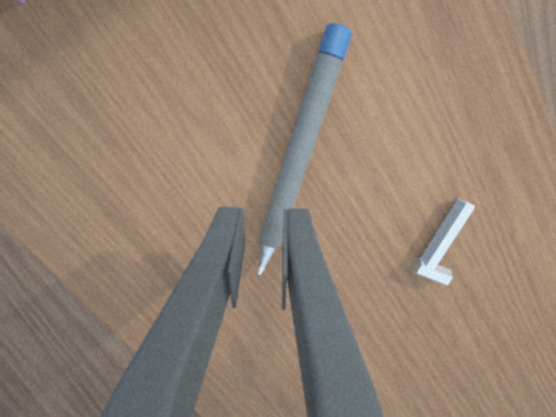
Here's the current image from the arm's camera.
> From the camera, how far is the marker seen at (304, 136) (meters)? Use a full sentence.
The camera is separated from the marker seen at (304, 136) by 0.143 meters.
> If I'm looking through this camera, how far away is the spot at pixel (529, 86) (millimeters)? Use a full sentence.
From the viewpoint of this photo, the spot at pixel (529, 86) is 149 millimeters away.
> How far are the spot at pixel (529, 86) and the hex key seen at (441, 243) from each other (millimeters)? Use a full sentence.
distance from the spot at pixel (529, 86) to the hex key seen at (441, 243) is roughly 83 millimeters
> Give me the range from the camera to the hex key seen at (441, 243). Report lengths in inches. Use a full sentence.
Measured from the camera, the hex key seen at (441, 243) is 6.5 inches away.
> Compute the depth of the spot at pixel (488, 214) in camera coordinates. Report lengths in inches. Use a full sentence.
From where the picture was taken, the spot at pixel (488, 214) is about 6.7 inches away.
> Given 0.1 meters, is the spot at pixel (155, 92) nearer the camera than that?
no
